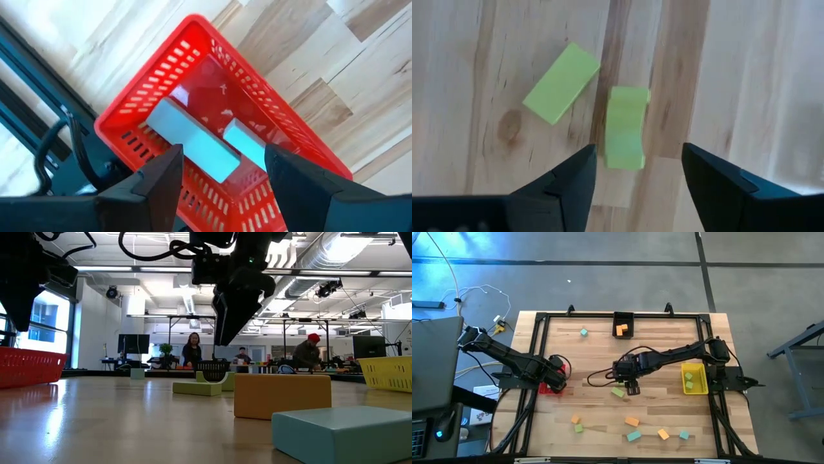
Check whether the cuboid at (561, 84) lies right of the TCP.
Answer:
nope
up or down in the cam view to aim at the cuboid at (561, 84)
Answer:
up
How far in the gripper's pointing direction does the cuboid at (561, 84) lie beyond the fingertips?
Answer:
2.5 inches
